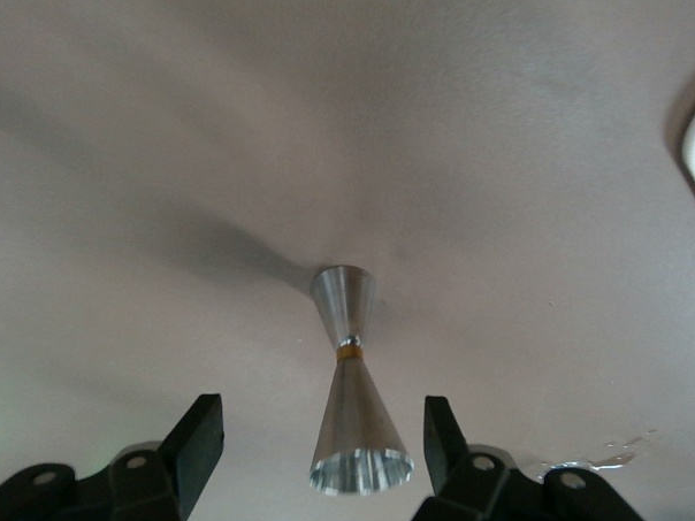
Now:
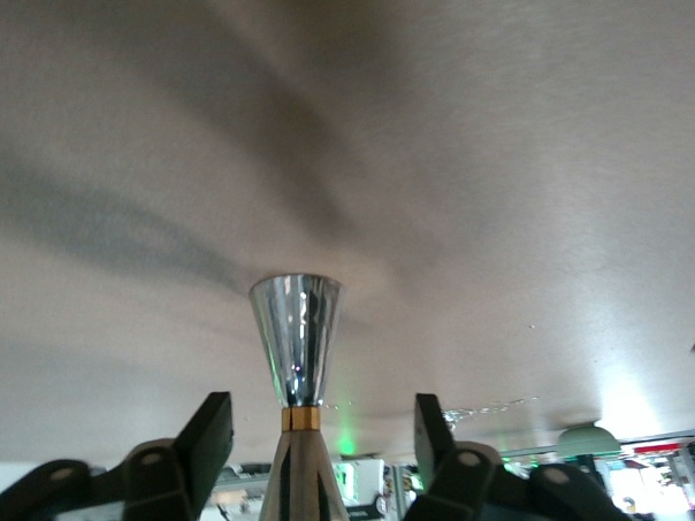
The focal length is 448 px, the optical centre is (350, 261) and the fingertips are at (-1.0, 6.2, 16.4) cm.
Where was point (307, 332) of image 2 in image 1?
[347, 299]
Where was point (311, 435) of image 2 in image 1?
[356, 362]
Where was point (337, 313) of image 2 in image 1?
[371, 292]
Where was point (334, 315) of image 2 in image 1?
[368, 292]
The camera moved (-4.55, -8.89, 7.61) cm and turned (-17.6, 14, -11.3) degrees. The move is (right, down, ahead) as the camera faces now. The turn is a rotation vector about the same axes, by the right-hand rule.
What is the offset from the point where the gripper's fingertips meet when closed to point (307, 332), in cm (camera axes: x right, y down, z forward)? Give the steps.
Match in image 1: (347, 299)
Lens distortion: small
With the camera's turn undone = (347, 299) rotated by (17.6, -14, 11.3) degrees = (240, 146)
Parallax in y = 146 - 332 = -186 px
Pixels from centre = 146 - 261 = -115 px
Depth = (focal length * move down - pixels from centre * move ahead) / parallax = (448 * (-8.89) - (-115) * 7.61) / (-186) = (-3982.72 - (-875.15)) / (-186) = -3107.57 / (-186) = 16.7 cm
Right of the camera = (x - centre x) * depth / focal length = (307 - 350) * 16.7 / 448 = -1.6 cm
Down from the camera = (y - centre y) * depth / focal length = (332 - 261) * 16.7 / 448 = 2.6 cm
Offset = (right, down, depth) - fingertips = (-1.6, 2.6, 16.7) - (-1.0, 6.2, 16.4) = (-0.6, -3.6, 0.3) cm
Between the fingers? no
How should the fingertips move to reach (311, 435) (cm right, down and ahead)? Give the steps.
Match in image 1: (356, 362)
Lens distortion: small
With the camera's turn undone = (356, 362) rotated by (17.6, -14, 11.3) degrees = (239, 212)
Parallax in y = 212 - 435 = -223 px
Pixels from centre = 212 - 261 = -49 px
Depth = (focal length * move down - pixels from centre * move ahead) / parallax = (448 * (-8.89) - (-49) * 7.61) / (-223) = (-3982.72 - (-372.89)) / (-223) = -3609.83 / (-223) = 16.2 cm
Right of the camera = (x - centre x) * depth / focal length = (311 - 350) * 16.2 / 448 = -1.4 cm
Down from the camera = (y - centre y) * depth / focal length = (435 - 261) * 16.2 / 448 = 6.3 cm
Offset = (right, down, depth) - fingertips = (-1.4, 6.3, 16.2) - (-1.0, 6.2, 16.4) = (-0.4, 0.1, -0.2) cm
Between the fingers? yes
